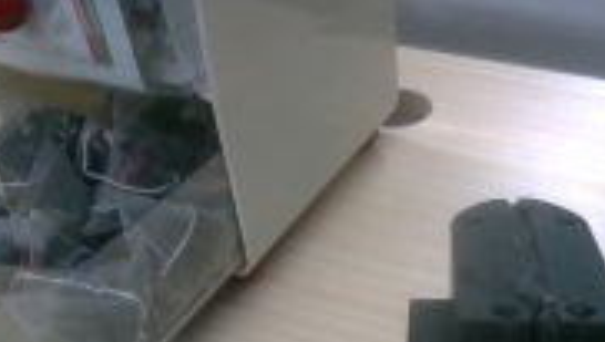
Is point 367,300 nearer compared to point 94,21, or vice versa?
point 94,21

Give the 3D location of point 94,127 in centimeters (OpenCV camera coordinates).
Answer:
(-8.4, -1.8, 32.6)

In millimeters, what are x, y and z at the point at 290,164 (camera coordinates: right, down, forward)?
(-4, -3, 330)

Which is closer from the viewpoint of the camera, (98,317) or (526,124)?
(98,317)

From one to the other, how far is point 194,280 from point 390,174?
0.479 ft

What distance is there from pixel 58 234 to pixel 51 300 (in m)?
0.052

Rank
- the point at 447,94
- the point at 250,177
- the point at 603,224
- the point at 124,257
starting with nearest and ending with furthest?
the point at 124,257 < the point at 250,177 < the point at 603,224 < the point at 447,94

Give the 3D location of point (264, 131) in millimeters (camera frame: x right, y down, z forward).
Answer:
(-14, -16, 304)

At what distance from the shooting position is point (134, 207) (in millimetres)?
297

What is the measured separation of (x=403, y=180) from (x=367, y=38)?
0.263ft

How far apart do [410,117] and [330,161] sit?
4.01 inches

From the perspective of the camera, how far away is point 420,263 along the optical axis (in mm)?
340

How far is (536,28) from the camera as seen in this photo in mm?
1945

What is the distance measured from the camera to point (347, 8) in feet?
1.119

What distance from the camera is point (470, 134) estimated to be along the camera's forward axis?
426mm

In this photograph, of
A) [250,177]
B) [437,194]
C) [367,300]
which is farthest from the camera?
[437,194]

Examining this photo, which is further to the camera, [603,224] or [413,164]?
[413,164]

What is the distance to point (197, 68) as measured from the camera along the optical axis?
0.272m

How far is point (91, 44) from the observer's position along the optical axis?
0.890 ft

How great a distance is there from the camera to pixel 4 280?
254 millimetres

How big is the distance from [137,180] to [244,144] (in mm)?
46

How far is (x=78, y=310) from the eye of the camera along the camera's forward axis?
260mm

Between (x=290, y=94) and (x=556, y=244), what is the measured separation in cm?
22.4
